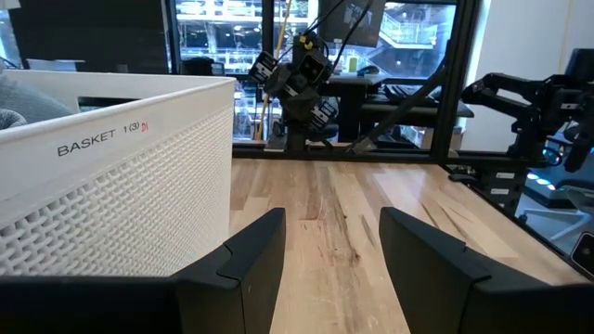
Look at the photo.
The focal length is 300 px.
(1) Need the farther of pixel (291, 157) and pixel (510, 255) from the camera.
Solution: pixel (291, 157)
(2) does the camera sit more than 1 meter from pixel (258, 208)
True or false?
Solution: false
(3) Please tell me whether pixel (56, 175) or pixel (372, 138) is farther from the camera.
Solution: pixel (372, 138)
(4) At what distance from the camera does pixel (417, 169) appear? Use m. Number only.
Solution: 0.701
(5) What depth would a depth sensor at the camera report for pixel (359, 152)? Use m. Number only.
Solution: 0.745
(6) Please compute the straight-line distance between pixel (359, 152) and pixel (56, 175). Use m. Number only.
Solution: 0.690
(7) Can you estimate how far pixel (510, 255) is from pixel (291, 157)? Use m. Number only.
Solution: 0.470
